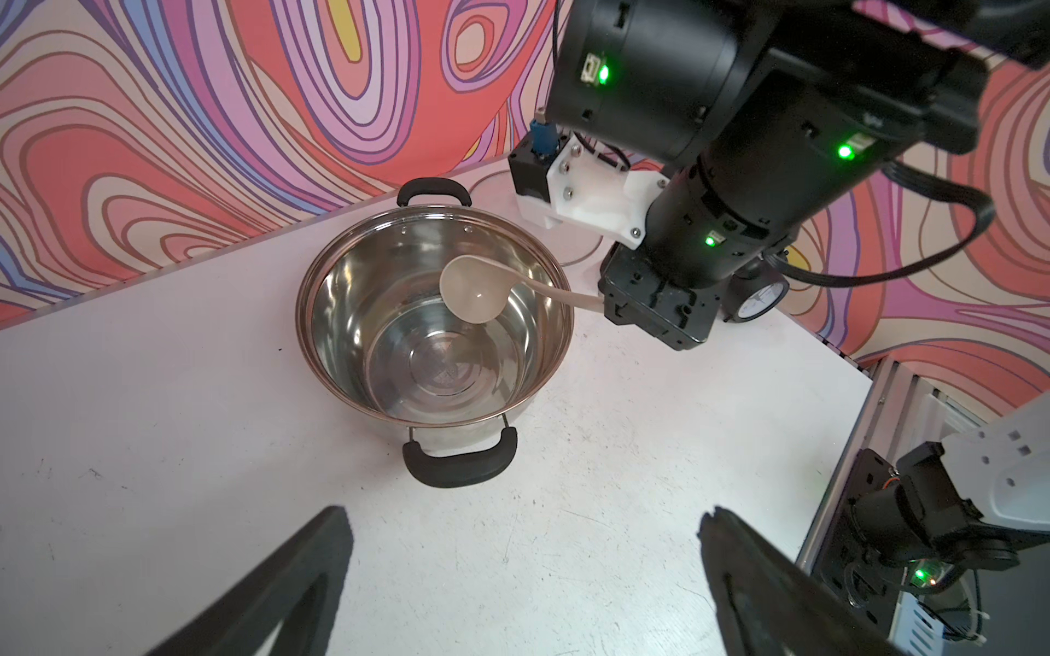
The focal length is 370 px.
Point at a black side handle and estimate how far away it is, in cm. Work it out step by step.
Pixel: (461, 470)
Edge pixels: (406, 464), (515, 453)
Size in the image = sqrt((515 - 406)^2 + (464 - 453)^2) = 110 px
Actual size: about 7.8 cm
Depth = focal length * actual size / size in the image = 370 * 7.8 / 110 = 26.2 cm
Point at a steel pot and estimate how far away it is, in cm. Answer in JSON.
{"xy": [439, 376], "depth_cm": 43.5}
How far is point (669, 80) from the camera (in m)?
0.118
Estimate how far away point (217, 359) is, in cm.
40.6
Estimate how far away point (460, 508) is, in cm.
35.9
